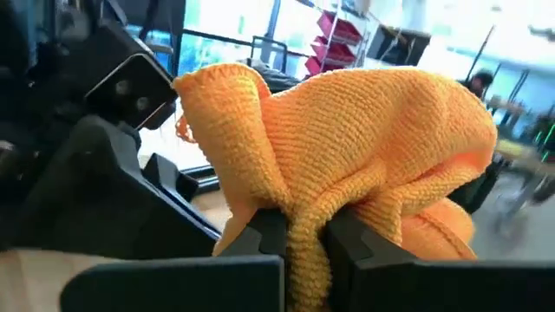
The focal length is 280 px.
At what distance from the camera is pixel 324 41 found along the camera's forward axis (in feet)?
12.90

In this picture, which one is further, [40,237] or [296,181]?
[40,237]

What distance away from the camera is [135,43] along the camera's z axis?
0.16 meters

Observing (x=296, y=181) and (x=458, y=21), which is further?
(x=458, y=21)

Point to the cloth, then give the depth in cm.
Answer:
[305, 217], 8.0 cm

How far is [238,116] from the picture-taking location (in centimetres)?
8.2

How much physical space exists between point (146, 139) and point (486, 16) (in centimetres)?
433.3

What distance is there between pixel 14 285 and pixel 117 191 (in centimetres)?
33.0

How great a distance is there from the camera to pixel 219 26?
11.070 ft

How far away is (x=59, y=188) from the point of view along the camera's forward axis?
0.11 metres

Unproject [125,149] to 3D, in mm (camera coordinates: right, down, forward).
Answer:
(-68, -3, 124)

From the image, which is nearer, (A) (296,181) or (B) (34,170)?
(A) (296,181)

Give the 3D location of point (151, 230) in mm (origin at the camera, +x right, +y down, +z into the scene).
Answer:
(-51, 30, 112)

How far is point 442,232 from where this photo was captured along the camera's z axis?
0.10 m

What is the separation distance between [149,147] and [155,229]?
23.53 inches

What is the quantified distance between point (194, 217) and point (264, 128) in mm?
65

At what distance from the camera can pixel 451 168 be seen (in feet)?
0.31

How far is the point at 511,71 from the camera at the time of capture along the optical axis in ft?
11.31
